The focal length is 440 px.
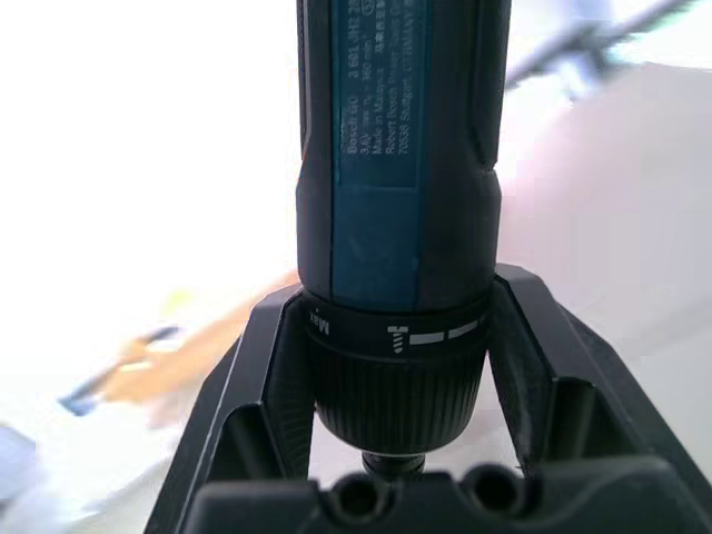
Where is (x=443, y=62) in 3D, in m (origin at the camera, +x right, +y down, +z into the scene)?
(0.012, -0.029, 0.061)

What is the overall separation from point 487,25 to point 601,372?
0.053 metres

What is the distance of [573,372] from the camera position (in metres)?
0.061

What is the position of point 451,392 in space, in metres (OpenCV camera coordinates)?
(0.018, 0.024, 0.081)

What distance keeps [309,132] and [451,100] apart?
22mm

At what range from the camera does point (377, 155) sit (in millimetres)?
65

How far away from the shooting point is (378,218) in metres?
0.067

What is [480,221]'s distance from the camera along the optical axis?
71mm

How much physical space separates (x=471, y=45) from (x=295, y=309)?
5.4 centimetres

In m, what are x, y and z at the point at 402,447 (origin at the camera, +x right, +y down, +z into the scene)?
(0.009, 0.035, 0.084)

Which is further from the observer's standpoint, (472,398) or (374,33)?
(472,398)

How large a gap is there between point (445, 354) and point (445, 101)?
4.2cm

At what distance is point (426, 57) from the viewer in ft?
0.198

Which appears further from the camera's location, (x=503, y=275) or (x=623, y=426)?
(x=503, y=275)

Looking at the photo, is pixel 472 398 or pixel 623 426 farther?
pixel 472 398

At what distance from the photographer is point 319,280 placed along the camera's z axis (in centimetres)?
7.5

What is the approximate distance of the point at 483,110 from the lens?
6.5cm

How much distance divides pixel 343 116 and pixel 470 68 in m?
0.020

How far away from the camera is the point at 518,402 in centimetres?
6.9

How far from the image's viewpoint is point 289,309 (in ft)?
0.269
